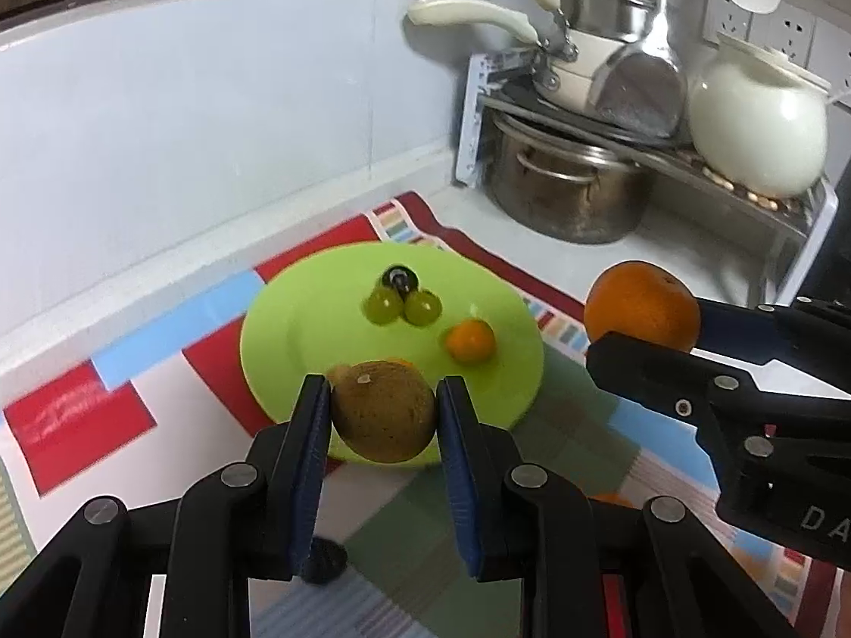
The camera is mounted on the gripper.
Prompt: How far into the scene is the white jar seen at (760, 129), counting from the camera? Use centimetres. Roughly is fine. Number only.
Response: 29

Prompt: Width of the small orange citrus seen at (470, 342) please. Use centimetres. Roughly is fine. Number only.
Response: 4

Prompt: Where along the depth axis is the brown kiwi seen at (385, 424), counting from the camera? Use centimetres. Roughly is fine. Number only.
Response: 11

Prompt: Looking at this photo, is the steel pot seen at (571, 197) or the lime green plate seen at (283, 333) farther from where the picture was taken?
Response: steel pot

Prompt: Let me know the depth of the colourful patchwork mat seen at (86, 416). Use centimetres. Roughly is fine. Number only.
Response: 27

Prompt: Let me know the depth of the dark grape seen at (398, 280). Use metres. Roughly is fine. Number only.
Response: 0.37

